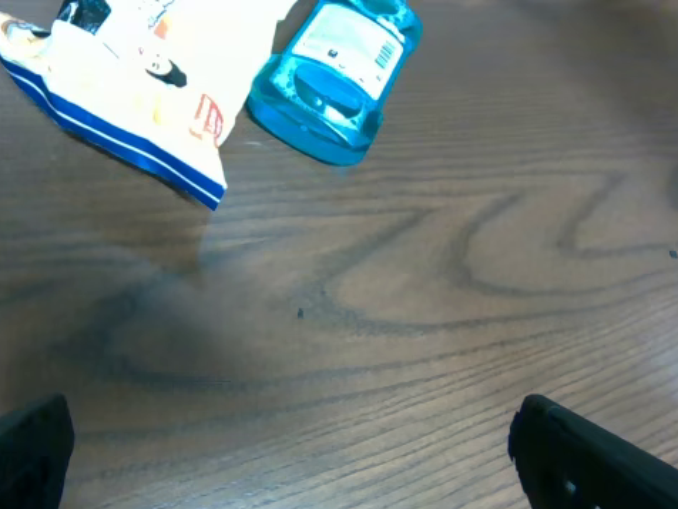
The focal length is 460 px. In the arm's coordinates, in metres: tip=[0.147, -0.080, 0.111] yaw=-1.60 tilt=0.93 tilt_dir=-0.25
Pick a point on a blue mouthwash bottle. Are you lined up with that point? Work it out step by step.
Blue mouthwash bottle: at (322, 84)
Where the gripper would land, going straight down: (207, 448)
Gap right in the picture ≈ 0.043 m
Gap up in the picture ≈ 0.189 m
Picture right, in the arm's axes = (cos(yaw), sin(yaw)) = (cos(-1.60), sin(-1.60)) = (-0.029, -1.000)
Picture up, in the arm's axes = (-sin(yaw), cos(yaw)) = (1.000, -0.029)
Move = gap right × picture right + gap up × picture up = 0.043 × (-0.029, -1.000) + 0.189 × (1.000, -0.029) = (0.188, -0.048) m
Target = tip + move = (0.147, -0.080) + (0.188, -0.048) = (0.335, -0.128) m
Distance to move = √(0.188² + (-0.048)²) = 0.194 m
Lined up (within 0.02 m)? 0.194 ≥ 0.02, so no
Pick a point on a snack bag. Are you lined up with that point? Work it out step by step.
Snack bag: at (138, 70)
Where the gripper would land, going straight down: (207, 448)
Gap right in the picture ≈ -0.051 m
Gap up in the picture ≈ 0.152 m
Picture right, in the arm's axes = (cos(yaw), sin(yaw)) = (cos(-1.60), sin(-1.60)) = (-0.029, -1.000)
Picture up, in the arm's axes = (-sin(yaw), cos(yaw)) = (1.000, -0.029)
Move = gap right × picture right + gap up × picture up = -0.051 × (-0.029, -1.000) + 0.152 × (1.000, -0.029) = (0.153, 0.047) m
Target = tip + move = (0.147, -0.080) + (0.153, 0.047) = (0.300, -0.033) m
Distance to move = √(0.153² + 0.047²) = 0.160 m
Lined up (within 0.02 m)? 0.160 ≥ 0.02, so no
